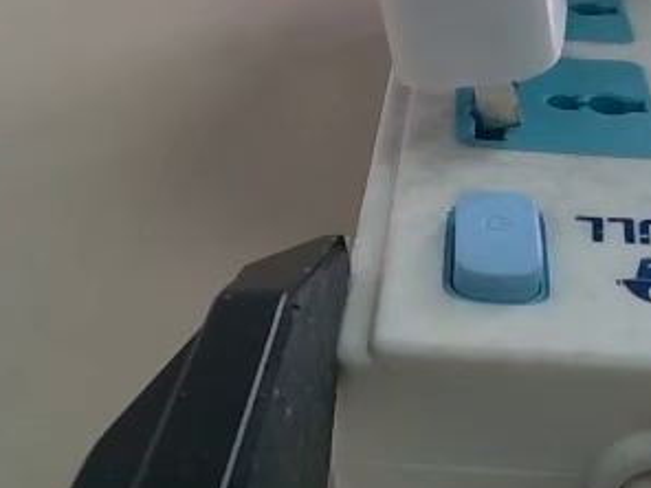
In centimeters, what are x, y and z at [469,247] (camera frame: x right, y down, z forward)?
(1.8, 0.0, 10.7)

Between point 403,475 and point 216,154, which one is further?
point 216,154

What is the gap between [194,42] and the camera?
22.3cm

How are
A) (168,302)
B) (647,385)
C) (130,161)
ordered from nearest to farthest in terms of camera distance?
(647,385)
(168,302)
(130,161)

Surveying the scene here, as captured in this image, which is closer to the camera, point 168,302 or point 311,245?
point 311,245

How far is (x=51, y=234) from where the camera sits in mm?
164

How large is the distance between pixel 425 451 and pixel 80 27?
16.8 centimetres

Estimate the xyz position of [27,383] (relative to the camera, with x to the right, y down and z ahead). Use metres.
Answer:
(-0.042, 0.020, 0.135)

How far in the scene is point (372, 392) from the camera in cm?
10.5

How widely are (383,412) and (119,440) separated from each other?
43 mm

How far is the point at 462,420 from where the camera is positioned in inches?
4.03

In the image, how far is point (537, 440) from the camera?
0.326 ft

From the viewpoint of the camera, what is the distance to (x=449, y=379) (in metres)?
0.101

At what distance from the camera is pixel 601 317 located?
9.6 centimetres

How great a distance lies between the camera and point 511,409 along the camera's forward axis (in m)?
0.099

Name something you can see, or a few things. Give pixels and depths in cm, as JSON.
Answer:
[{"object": "switch", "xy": [495, 251], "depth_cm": 10.6}, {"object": "power strip", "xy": [544, 300], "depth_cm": 10.2}]

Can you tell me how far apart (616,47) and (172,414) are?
0.117 metres

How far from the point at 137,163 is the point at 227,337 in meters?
0.110
